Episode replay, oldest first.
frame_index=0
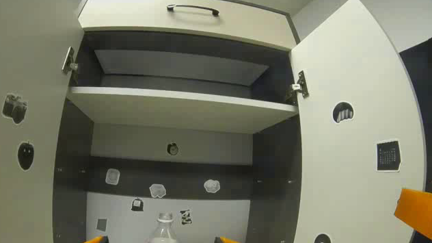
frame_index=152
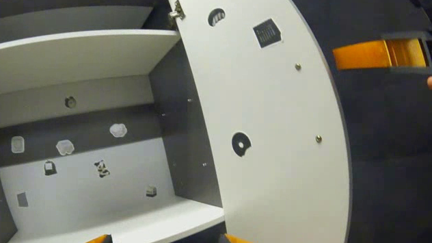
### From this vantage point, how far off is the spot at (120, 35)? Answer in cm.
36

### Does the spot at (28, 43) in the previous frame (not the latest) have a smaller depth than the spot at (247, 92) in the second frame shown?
yes

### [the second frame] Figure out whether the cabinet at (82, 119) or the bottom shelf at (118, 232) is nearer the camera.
bottom shelf

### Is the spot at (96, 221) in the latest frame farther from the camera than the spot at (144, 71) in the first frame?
no

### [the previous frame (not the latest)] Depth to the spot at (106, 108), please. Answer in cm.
43

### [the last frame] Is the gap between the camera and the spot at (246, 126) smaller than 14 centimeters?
no

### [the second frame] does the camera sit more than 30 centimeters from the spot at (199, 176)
yes

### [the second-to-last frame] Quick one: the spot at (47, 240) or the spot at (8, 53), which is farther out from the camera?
spot at (47, 240)

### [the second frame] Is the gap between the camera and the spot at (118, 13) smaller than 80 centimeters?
yes

